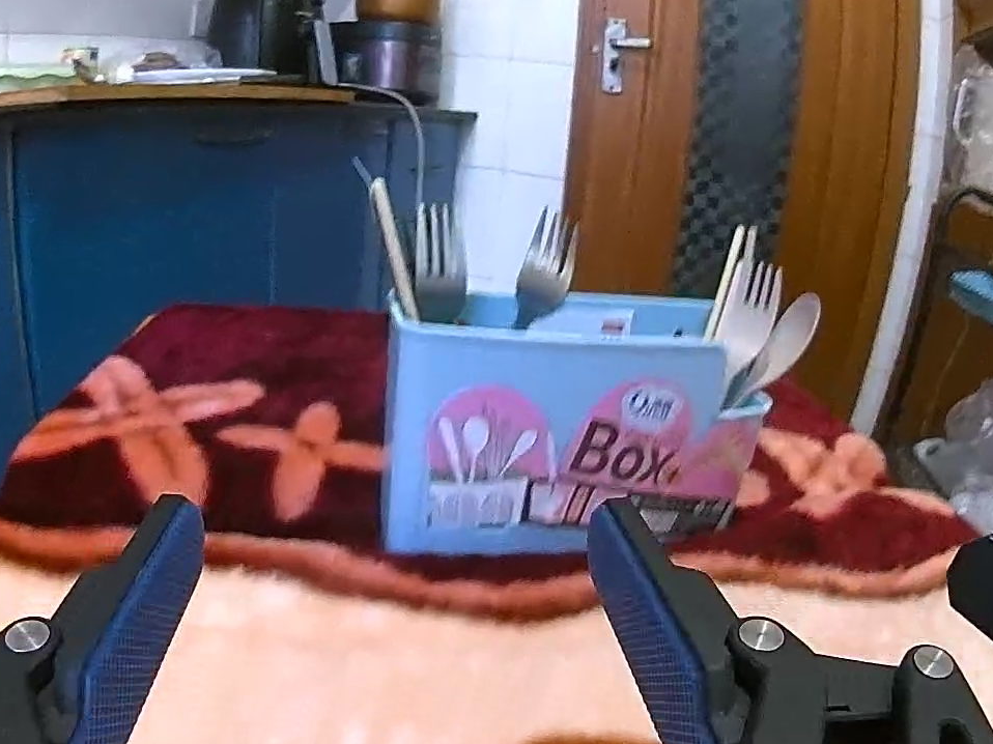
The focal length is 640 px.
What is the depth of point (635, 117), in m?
1.34
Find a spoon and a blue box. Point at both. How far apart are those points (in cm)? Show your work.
Spoon: pixel (792, 334), depth ≈ 29.2 cm
Blue box: pixel (510, 432), depth ≈ 26.0 cm
Difference across the image ≈ 16.5 cm
Depth difference = 29.2 - 26.0 = 3.2 cm
Total distance = sqrt(difference across the image^2 + depth difference^2) = sqrt(16.5^2 + 3.2^2) = 16.8 cm
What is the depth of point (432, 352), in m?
0.25
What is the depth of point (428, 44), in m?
1.44
